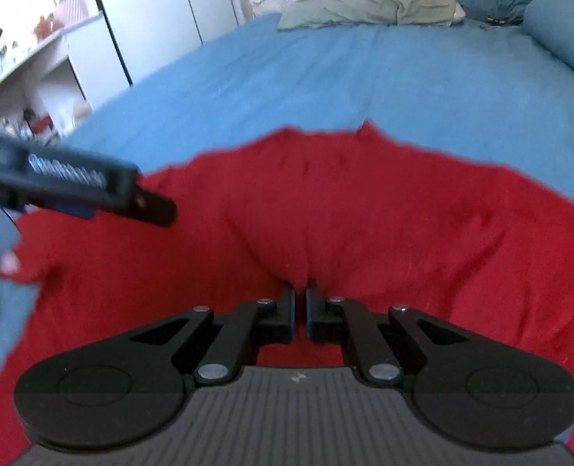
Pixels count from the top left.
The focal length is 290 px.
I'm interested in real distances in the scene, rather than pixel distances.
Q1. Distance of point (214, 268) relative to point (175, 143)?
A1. ~0.232 m

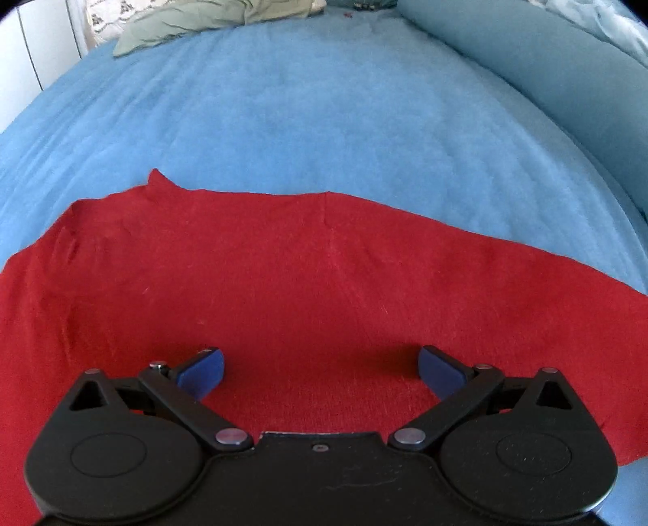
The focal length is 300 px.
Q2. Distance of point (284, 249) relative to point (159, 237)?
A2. ~0.082 m

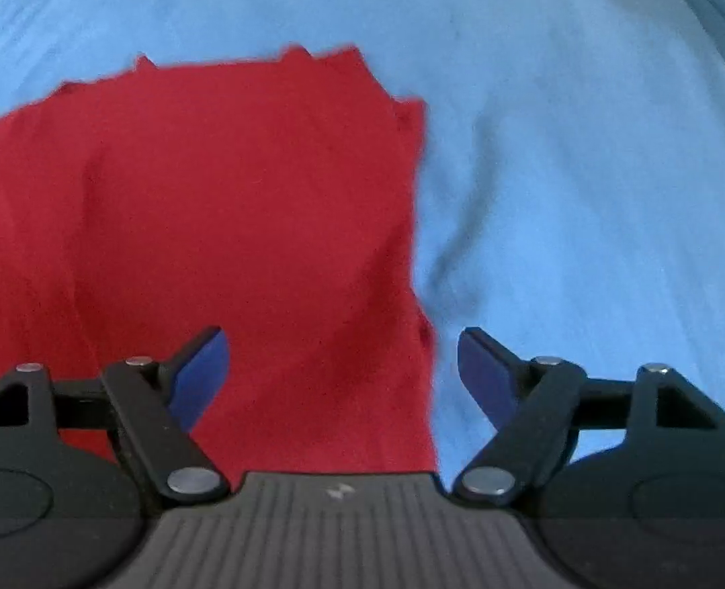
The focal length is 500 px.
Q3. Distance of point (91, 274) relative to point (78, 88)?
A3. ~0.198 m

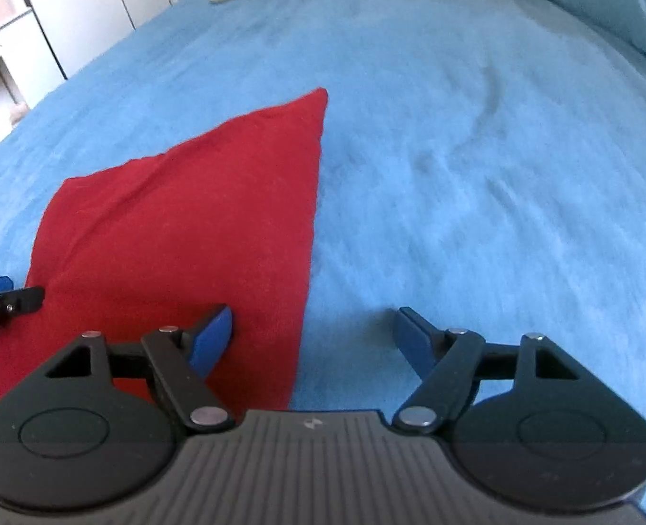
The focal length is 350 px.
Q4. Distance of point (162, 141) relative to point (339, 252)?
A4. ~0.223 m

